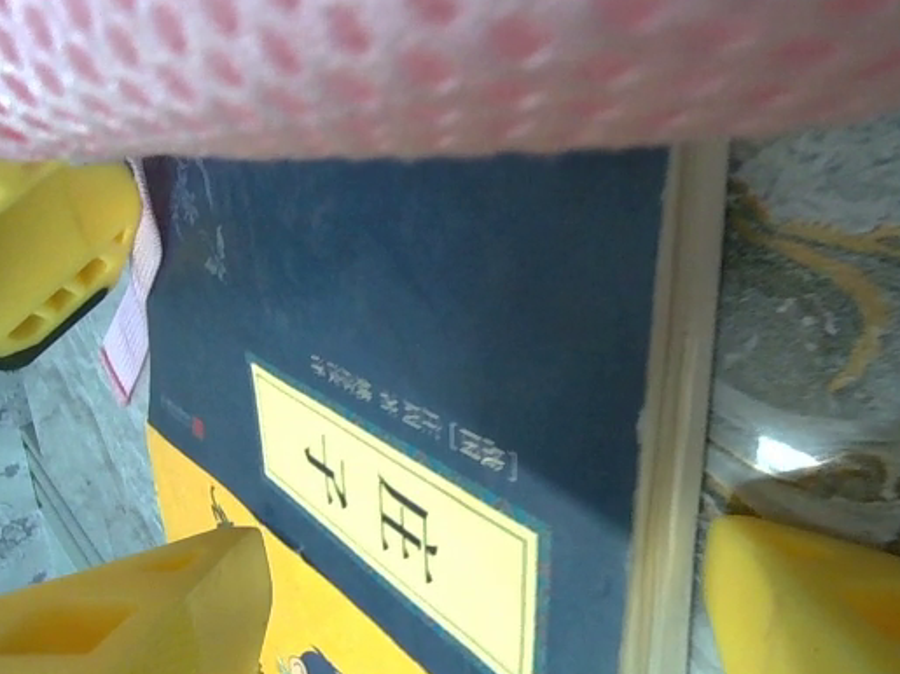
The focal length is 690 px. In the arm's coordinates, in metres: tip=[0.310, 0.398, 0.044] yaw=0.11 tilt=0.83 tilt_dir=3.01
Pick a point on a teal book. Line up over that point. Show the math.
Teal book: pixel (430, 369)
Going straight down, the gripper lands at: (560, 507)
Error right in the picture ≈ -0.029 m
Error up in the picture ≈ 0.015 m
Picture right, in the arm's axes = (cos(yaw), sin(yaw)) = (cos(0.11), sin(0.11)) = (0.994, 0.110)
Picture up, in the arm's axes = (-sin(yaw), cos(yaw)) = (-0.110, 0.994)
Move = error right * picture right + error up * picture up = -0.029 * (0.994, 0.110) + 0.015 * (-0.110, 0.994) = (-0.030, 0.012) m
Goal = tip + move = (0.310, 0.398) + (-0.030, 0.012) = (0.280, 0.410) m
Distance to move = sqrt((-0.030)^2 + 0.012^2) = 0.032 m
Lined up to begin with (within 0.02 m)? 0.032 >= 0.02, so no
